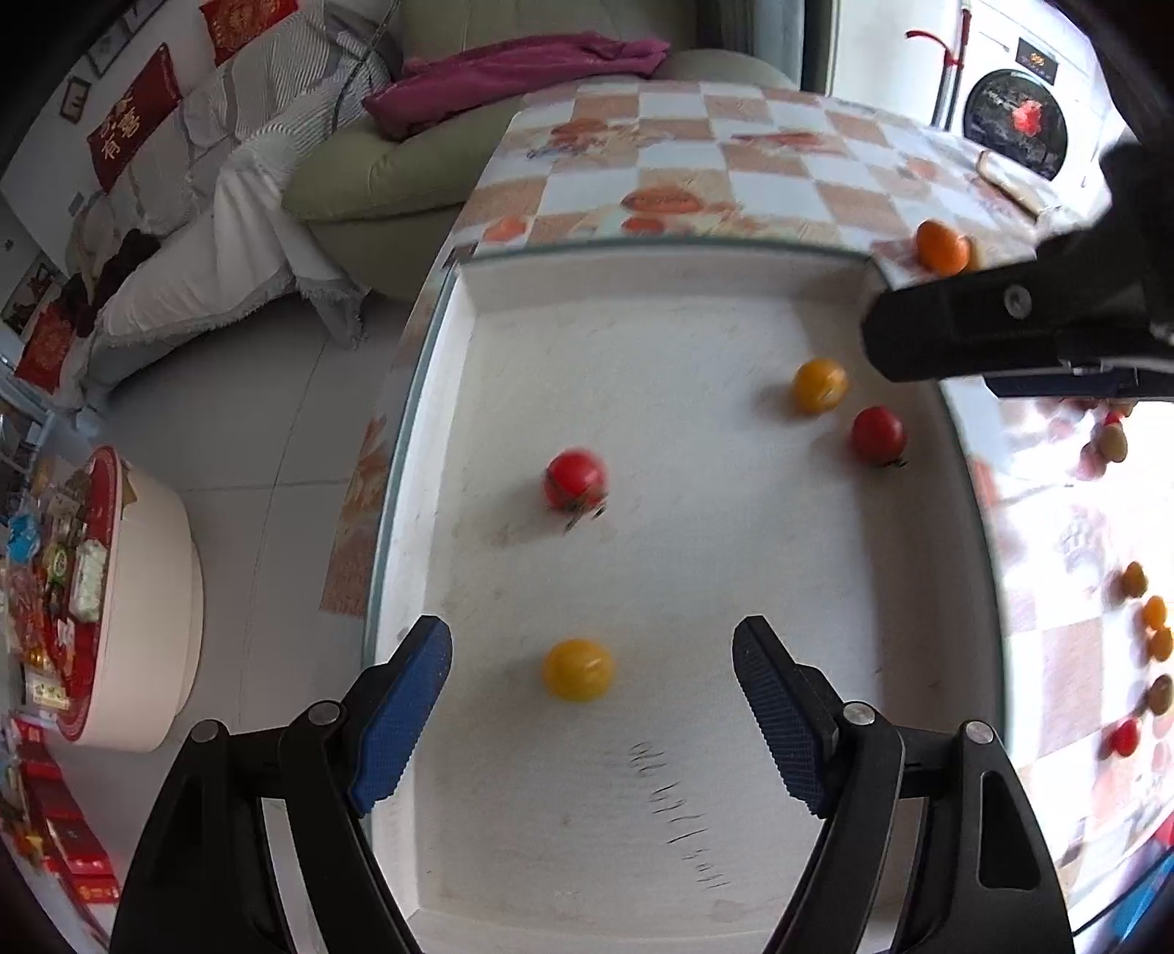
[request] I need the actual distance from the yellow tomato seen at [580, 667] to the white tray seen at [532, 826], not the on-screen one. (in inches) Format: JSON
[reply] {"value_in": 2.5}
